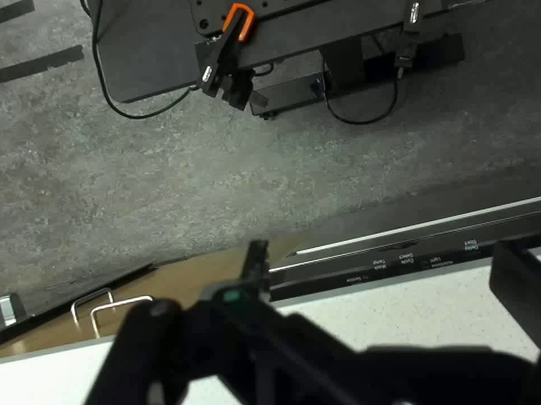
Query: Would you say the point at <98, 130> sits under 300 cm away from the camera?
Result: Yep.
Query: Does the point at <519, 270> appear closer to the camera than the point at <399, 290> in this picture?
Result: Yep.
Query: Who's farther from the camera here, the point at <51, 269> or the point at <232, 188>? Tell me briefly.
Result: The point at <51, 269> is the more distant one.
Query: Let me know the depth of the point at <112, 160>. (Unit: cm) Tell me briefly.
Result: Roughly 154 cm.
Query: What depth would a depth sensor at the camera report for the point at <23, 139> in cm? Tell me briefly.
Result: Maybe 165 cm.
